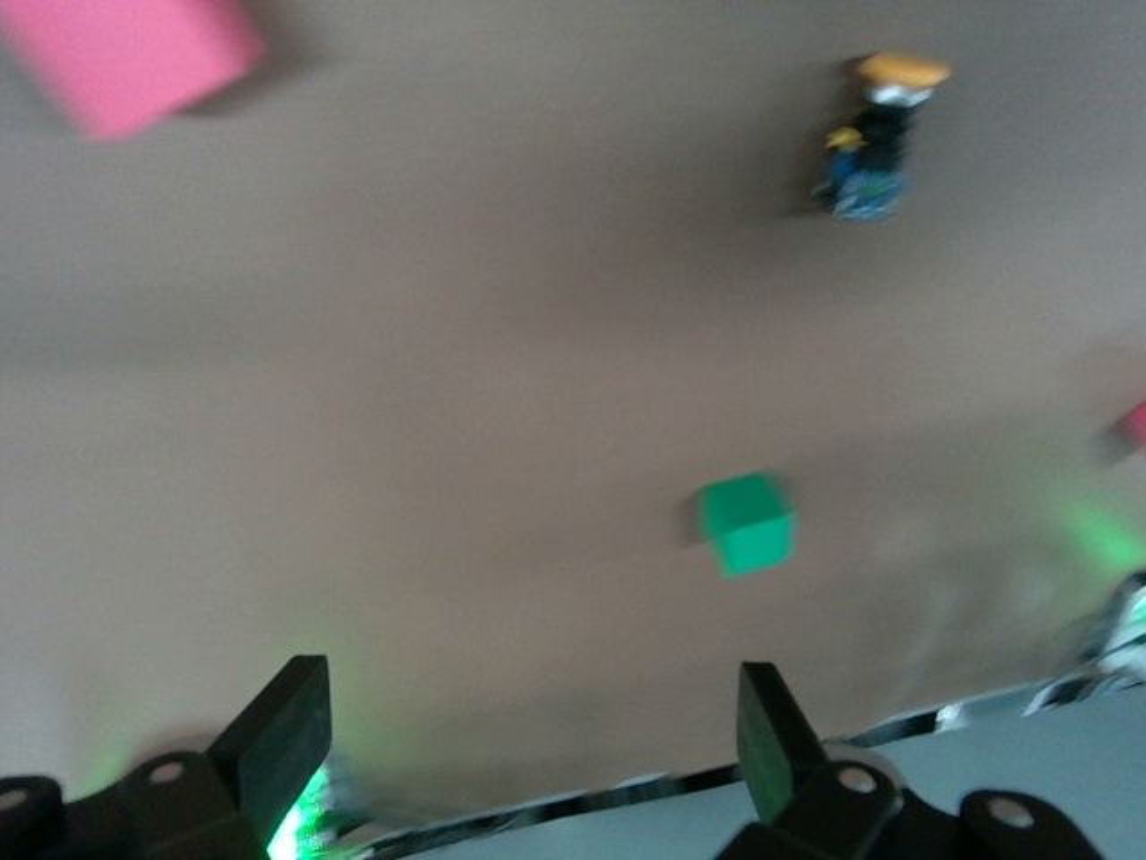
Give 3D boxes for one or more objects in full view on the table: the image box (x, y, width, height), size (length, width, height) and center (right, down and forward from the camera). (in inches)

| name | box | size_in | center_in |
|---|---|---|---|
| small toy figurine | [817, 54, 134, 166] | [3.2, 1.6, 1.2] | [6.3, -6.2, 14.7] |

